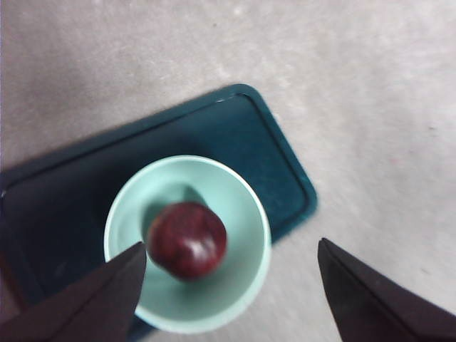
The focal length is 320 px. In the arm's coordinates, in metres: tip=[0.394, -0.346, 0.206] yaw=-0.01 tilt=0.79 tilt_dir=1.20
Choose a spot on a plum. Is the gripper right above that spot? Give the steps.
Plum: pixel (188, 239)
Where the gripper would land: (174, 273)
Error right in the picture ~ 0.008 m
Error up in the picture ~ 0.024 m
Picture right, in the arm's axes = (cos(yaw), sin(yaw)) = (cos(-0.01), sin(-0.01)) = (1.000, -0.010)
Picture up, in the arm's axes = (-sin(yaw), cos(yaw)) = (0.010, 1.000)
Move = error right * picture right + error up * picture up = 0.008 * (1.000, -0.010) + 0.024 * (0.010, 1.000) = (0.008, 0.024) m
Target = tip + move = (0.394, -0.346) + (0.008, 0.024) = (0.402, -0.322) m
Distance to move = sqrt(0.008**2 + 0.024**2) = 0.025 m
Lined up (within 0.02 m)? 0.025 >= 0.02, so no
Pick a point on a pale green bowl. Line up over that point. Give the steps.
Pale green bowl: pixel (249, 207)
Where the gripper would land: (174, 273)
Error right in the picture ~ 0.057 m
Error up in the picture ~ 0.052 m
Picture right, in the arm's axes = (cos(yaw), sin(yaw)) = (cos(-0.01), sin(-0.01)) = (1.000, -0.010)
Picture up, in the arm's axes = (-sin(yaw), cos(yaw)) = (0.010, 1.000)
Move = error right * picture right + error up * picture up = 0.057 * (1.000, -0.010) + 0.052 * (0.010, 1.000) = (0.058, 0.051) m
Target = tip + move = (0.394, -0.346) + (0.058, 0.051) = (0.452, -0.295) m
Distance to move = sqrt(0.058**2 + 0.051**2) = 0.077 m
Lined up to begin with (within 0.02 m)? 0.077 >= 0.02, so no
